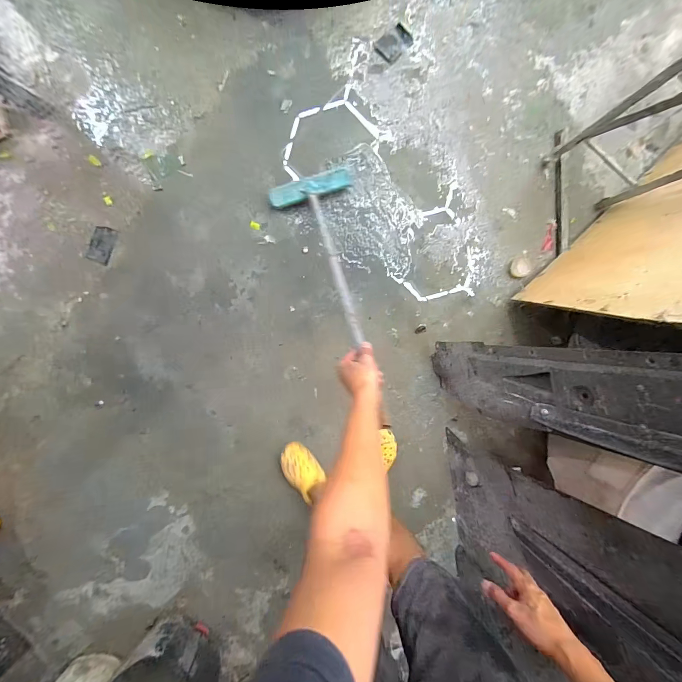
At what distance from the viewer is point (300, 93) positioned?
102.1cm

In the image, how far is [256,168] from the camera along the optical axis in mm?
1042

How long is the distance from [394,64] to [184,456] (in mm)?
1389

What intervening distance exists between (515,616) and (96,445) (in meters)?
1.226

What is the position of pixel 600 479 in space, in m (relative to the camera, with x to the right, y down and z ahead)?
(0.587, 0.314, 0.754)

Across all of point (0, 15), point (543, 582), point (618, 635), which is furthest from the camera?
point (0, 15)

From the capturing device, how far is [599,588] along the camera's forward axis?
0.666 m

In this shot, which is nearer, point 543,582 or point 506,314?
point 543,582

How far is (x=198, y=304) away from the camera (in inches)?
42.62

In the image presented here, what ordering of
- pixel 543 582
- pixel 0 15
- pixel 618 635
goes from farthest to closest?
1. pixel 0 15
2. pixel 543 582
3. pixel 618 635

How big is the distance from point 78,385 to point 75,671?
0.934 meters

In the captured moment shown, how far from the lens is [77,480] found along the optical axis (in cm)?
113.4

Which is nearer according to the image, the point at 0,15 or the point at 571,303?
the point at 571,303

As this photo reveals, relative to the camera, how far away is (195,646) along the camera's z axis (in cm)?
105.2

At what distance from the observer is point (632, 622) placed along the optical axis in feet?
2.003

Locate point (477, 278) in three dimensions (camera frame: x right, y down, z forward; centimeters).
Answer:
(43.4, -19.9, 106.2)

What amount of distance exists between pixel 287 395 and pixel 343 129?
864mm

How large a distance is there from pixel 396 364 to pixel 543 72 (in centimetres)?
98.5

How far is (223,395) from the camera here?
1093 mm

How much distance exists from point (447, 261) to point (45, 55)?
1369mm

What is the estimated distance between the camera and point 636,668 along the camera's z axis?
621mm

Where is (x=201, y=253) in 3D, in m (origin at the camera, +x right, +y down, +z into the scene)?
(-0.444, -0.278, 1.059)
